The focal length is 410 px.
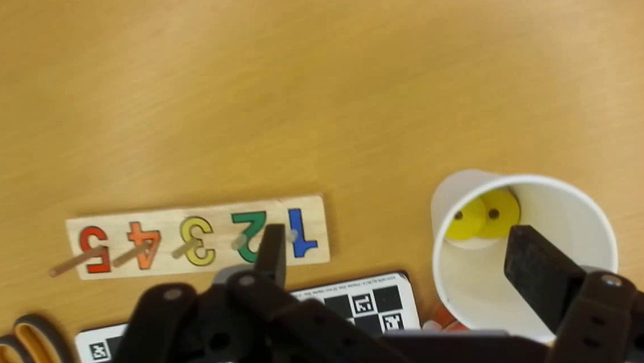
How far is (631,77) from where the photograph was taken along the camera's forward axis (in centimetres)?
28.3

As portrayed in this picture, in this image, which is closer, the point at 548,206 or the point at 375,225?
the point at 548,206

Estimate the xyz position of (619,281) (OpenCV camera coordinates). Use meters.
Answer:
(0.082, 0.028, 0.115)

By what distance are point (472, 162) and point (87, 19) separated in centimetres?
31.0

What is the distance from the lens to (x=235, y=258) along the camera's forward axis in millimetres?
329

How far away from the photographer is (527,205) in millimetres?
281

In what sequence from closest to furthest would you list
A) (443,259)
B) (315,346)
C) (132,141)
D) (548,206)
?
(315,346)
(548,206)
(443,259)
(132,141)

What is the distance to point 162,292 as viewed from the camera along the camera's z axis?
0.105m

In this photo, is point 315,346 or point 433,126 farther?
point 433,126

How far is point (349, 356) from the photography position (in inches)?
3.17

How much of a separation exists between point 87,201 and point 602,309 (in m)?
0.363

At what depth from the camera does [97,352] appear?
367mm

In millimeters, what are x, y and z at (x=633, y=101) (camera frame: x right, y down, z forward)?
(214, -55, 286)

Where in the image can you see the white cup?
(452, 189)

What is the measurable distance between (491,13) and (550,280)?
21.6 centimetres

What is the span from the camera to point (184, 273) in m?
0.349

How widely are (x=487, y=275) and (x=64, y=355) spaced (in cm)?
36.9

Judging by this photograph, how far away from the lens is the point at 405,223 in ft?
1.050
